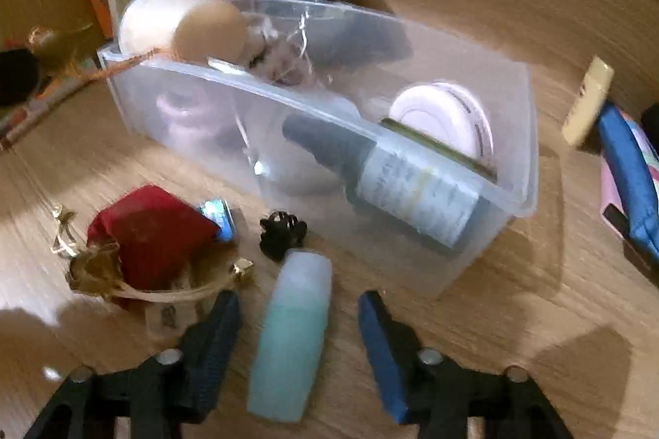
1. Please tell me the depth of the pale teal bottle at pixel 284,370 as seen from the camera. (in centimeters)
~9.9 cm
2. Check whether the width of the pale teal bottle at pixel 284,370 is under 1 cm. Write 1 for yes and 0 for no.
0
